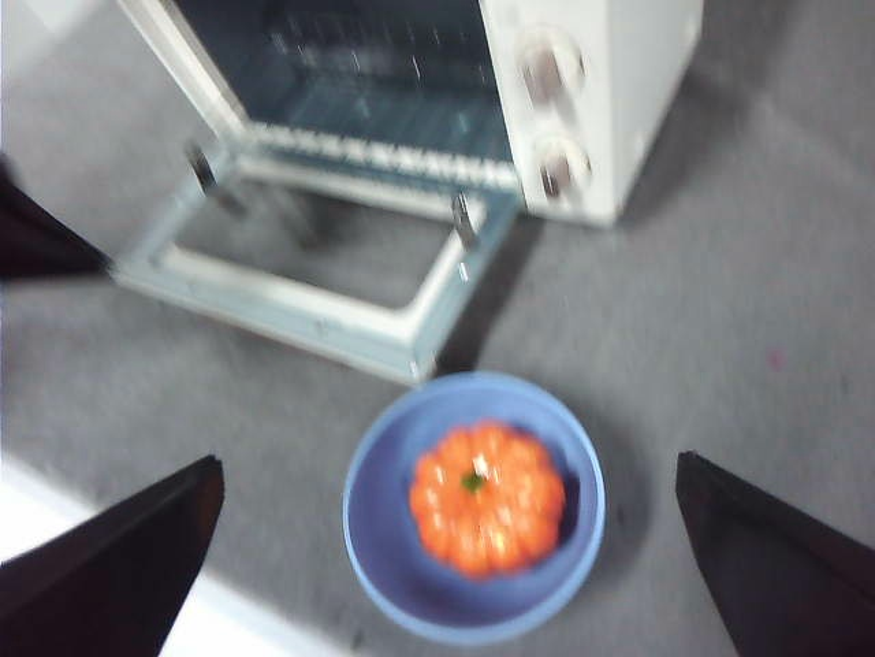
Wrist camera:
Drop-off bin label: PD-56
The pumpkin located at (484, 497): nearer than 10 cm to the end effector's fingertips?

No.

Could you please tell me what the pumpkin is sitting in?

The pumpkin is sitting in a blue bowl.

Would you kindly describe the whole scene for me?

A white toy-like oven with two knobs stands on a grey surface with its door open. In front of it is a blue bowl holding an orange pumpkin, and dark gripper fingers show at the lower edges of the slightly blurry photo.

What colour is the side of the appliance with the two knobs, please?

White

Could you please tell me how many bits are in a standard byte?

Eight bits

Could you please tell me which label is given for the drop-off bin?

The drop-off bin label is PD-56.

